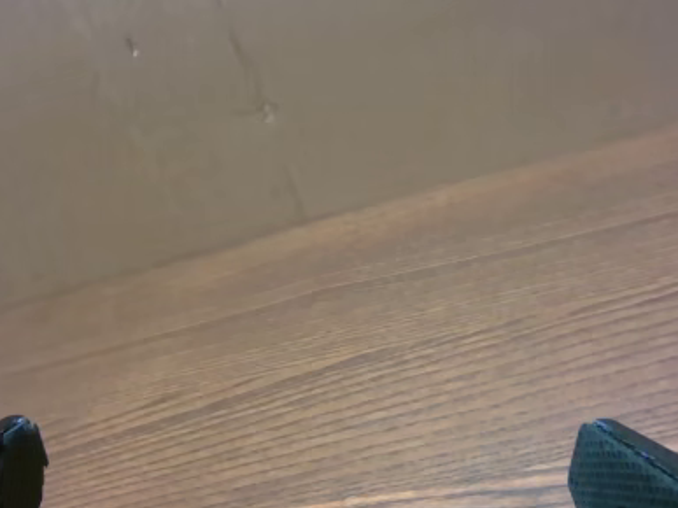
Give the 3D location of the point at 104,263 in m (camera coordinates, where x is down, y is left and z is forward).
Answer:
(0.012, 0.288, 0.680)

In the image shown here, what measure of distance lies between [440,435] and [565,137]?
0.388 meters

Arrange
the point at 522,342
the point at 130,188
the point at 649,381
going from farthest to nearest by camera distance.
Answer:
the point at 130,188 > the point at 522,342 > the point at 649,381

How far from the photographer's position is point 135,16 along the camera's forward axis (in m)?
0.533

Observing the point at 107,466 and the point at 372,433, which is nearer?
the point at 372,433

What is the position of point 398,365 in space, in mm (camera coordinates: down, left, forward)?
(75, -40, 392)

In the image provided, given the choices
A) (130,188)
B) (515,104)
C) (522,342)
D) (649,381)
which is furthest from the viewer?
(130,188)

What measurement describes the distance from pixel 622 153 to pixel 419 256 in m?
0.229

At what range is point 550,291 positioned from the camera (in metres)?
0.410

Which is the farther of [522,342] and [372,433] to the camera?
[522,342]

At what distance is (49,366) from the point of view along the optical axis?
0.540 meters

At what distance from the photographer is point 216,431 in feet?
1.276

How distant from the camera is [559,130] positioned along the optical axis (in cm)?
59.1

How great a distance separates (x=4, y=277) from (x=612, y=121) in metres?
0.726

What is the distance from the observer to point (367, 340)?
1.398 feet

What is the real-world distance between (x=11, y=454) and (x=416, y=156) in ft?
1.826

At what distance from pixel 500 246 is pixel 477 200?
9.8 centimetres

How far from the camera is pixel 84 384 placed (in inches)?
19.46

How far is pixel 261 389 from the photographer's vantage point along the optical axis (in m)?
0.414

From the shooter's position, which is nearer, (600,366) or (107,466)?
(600,366)

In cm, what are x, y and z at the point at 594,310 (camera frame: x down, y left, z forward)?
(3.7, -16.5, 37.9)

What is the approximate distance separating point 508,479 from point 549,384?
0.069 metres

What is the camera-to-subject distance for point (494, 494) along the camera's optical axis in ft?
0.940
